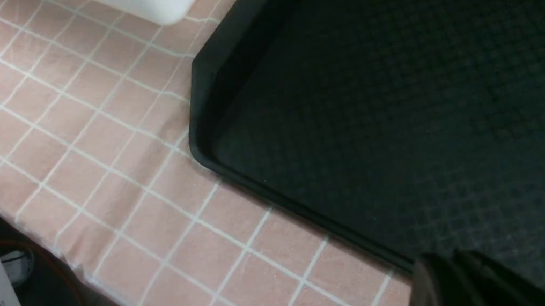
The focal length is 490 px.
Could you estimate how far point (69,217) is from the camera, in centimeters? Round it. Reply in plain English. The estimated depth of point (69,217) from the camera is 40 cm.
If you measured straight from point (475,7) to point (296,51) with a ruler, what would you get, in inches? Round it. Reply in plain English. The distance separating point (475,7) and point (296,51) is roughly 6 in.
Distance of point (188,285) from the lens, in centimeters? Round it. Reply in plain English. The estimated depth of point (188,285) from the camera is 35 cm.
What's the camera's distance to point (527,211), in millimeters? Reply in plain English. Point (527,211) sits 324 mm from the camera.
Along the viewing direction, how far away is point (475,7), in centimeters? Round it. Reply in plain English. Seen from the camera, point (475,7) lies at a depth of 40 cm.
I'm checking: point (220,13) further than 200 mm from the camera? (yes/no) Yes
